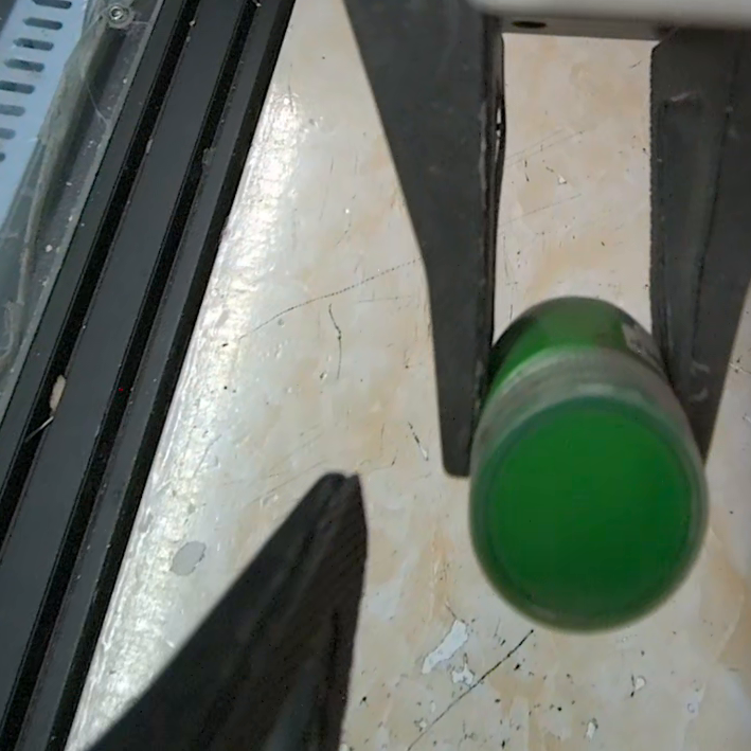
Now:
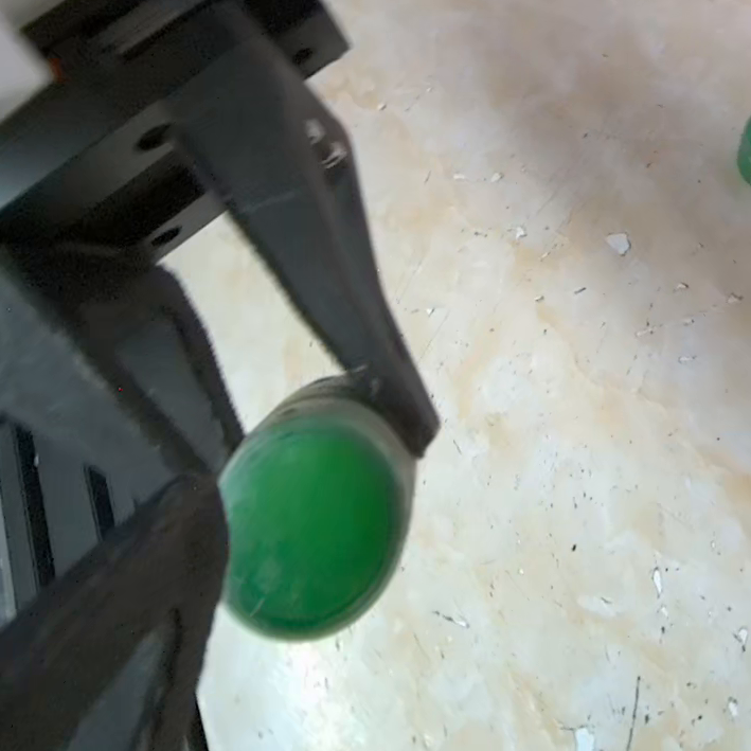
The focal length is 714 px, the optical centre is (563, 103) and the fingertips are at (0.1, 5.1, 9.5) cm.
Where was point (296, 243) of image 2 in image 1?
[745, 198]
